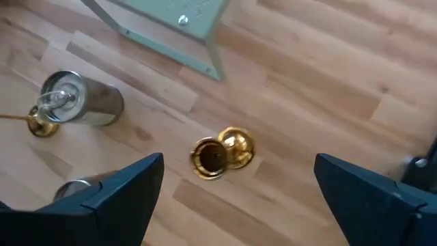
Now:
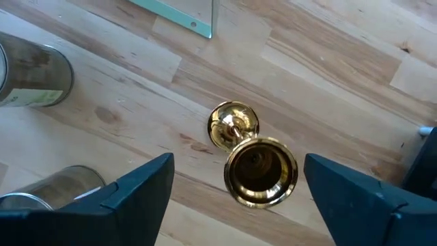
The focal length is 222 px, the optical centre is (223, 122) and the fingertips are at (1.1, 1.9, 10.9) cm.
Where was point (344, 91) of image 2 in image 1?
[330, 124]
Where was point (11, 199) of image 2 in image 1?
[75, 183]
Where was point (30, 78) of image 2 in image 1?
[97, 105]
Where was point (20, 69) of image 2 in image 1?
[93, 99]
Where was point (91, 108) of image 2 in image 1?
[132, 128]
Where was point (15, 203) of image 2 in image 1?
[76, 186]
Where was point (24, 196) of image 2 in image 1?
[83, 182]
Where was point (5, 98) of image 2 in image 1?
[81, 118]
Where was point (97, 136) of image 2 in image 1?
[134, 149]
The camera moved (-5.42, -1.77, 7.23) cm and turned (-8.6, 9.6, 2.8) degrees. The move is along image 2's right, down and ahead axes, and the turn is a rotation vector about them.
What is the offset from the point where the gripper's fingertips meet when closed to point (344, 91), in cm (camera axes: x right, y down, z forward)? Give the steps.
Same point in image 1: (330, 124)
Lens distortion: small
With the camera's turn undone = (330, 124) rotated by (8.6, -9.6, -2.8) degrees = (287, 87)
Shift in x = 287 − 344 = -57 px
Pixels from centre = 287 − 223 = 64 px
Depth = (focal length × move right − pixels from centre × move ahead) / shift = (222 × (-5.42) − 64 × 7.23) / (-57) = (-1203.24 − 462.72) / (-57) = -1665.96 / (-57) = 29.2 cm
Right of the camera = (x − centre x) × depth / focal length = (344 − 223) × 29.2 / 222 = 15.9 cm
Down from the camera = (y − centre y) × depth / focal length = (91 − 122) × 29.2 / 222 = -4.1 cm
Offset = (right, down, depth) − fingertips = (15.9, -4.1, 29.2) − (1.1, 1.9, 10.9) = (14.8, -6.0, 18.3) cm
Between the fingers? no
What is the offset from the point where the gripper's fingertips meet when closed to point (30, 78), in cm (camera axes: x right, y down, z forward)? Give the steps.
Same point in image 1: (97, 105)
Lens distortion: small
With the camera's turn undone = (97, 105) rotated by (8.6, -9.6, -2.8) degrees = (37, 75)
Shift in x = 37 − 30 = 7 px, too small to triangulate
Depth by eye ≈ 21.8 cm
Right of the camera ≈ -19.2 cm
Down from the camera ≈ -4.4 cm
Offset = (right, down, depth) − fingertips = (-19.2, -4.4, 21.8) − (1.1, 1.9, 10.9) = (-20.3, -6.3, 10.9) cm
Between the fingers? no
